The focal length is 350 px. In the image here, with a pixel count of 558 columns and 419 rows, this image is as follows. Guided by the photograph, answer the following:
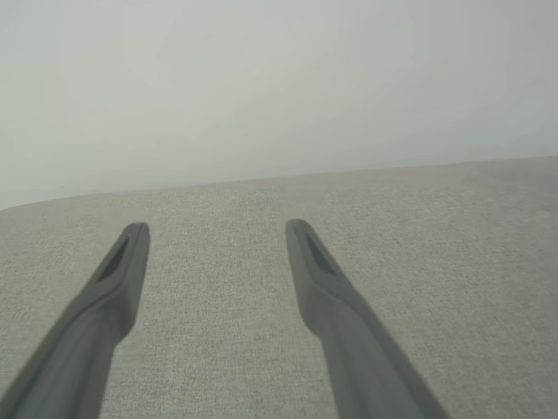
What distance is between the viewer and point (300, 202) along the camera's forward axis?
0.41 meters

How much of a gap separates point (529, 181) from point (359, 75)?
0.32 m

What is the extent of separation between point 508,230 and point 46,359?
0.39 m

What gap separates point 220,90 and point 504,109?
528mm

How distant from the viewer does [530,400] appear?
0.690 feet

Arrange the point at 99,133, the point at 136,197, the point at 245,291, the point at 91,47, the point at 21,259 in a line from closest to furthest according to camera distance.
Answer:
the point at 245,291
the point at 21,259
the point at 136,197
the point at 91,47
the point at 99,133

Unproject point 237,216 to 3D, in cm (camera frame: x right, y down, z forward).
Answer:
(-4.6, 0.8, 38.9)

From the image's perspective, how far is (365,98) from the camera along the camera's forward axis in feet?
2.13

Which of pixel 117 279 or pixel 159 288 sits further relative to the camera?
pixel 159 288

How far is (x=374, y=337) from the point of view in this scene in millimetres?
69

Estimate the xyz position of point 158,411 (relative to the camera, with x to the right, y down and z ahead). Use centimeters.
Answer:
(-7.2, 12.3, 20.0)

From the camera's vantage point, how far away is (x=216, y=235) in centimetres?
35.5

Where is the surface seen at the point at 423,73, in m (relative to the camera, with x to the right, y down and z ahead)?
(0.254, -0.239, 0.638)

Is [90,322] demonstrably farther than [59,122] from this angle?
No

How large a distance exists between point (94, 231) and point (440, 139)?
637mm

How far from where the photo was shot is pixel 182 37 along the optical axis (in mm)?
566

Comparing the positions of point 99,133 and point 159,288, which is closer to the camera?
point 159,288

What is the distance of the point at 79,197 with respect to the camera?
18.46 inches

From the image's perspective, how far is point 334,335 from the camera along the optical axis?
0.241ft

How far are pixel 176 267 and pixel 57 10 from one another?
521 millimetres

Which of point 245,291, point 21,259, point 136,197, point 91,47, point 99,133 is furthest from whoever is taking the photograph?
point 99,133

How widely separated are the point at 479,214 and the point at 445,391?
214 mm

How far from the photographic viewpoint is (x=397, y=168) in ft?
1.65
